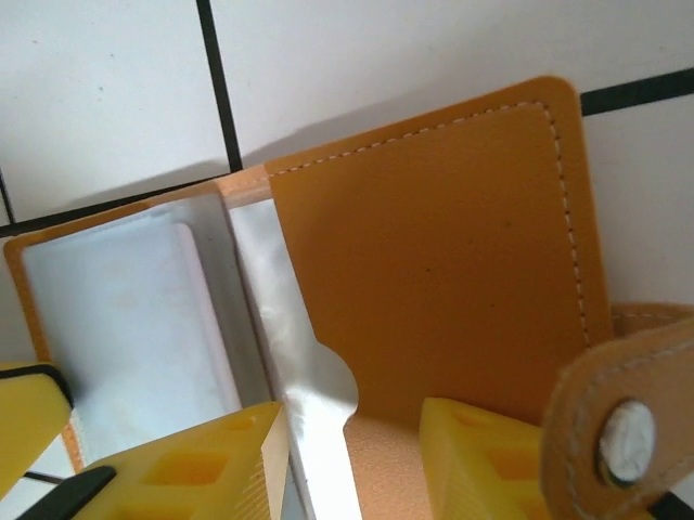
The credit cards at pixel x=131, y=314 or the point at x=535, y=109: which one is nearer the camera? I'd say the point at x=535, y=109.
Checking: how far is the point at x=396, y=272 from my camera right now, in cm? 8.3 cm from the camera.
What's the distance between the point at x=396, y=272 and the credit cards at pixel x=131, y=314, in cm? Approximately 6.8 cm.
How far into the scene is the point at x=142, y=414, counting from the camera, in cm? It's roughly 11.3 cm from the lens.
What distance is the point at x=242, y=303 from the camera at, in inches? About 4.0 in from the camera.
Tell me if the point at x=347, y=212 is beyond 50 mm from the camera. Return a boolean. True
